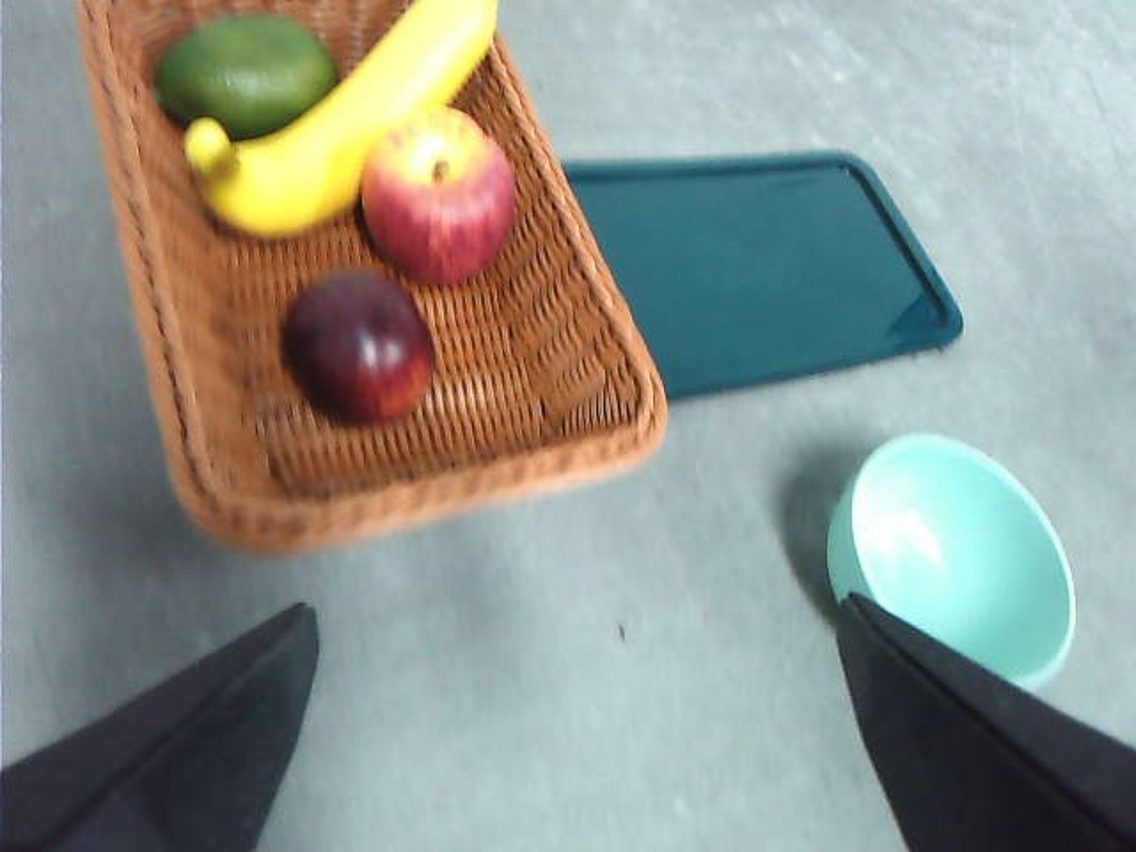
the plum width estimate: 5.6 centimetres
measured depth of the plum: 31.3 centimetres
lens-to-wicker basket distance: 36.8 centimetres
